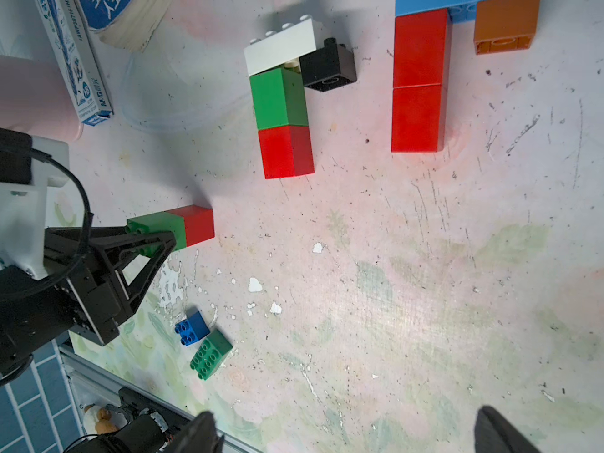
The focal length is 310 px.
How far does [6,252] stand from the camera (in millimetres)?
217

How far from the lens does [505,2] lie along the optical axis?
0.548 feet

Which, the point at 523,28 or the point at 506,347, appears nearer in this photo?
the point at 523,28

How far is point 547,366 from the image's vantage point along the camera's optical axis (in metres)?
0.22

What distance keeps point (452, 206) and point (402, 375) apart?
0.16 m

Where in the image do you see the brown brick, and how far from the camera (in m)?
[508, 23], 0.168 m

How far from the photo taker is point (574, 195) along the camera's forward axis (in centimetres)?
18.9

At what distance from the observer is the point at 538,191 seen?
0.655 feet

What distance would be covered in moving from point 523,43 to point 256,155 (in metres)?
0.23

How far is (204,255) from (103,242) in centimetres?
15.4

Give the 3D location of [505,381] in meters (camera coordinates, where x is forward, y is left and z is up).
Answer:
(0.237, -0.174, -0.124)

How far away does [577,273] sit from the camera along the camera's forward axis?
196 millimetres

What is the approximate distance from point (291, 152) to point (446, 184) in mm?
127

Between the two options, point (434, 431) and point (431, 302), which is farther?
point (434, 431)

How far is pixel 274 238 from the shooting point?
0.33m

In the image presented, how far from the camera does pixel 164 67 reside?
0.36 meters

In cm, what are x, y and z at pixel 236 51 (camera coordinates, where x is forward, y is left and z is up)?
(30.7, 5.9, 15.2)
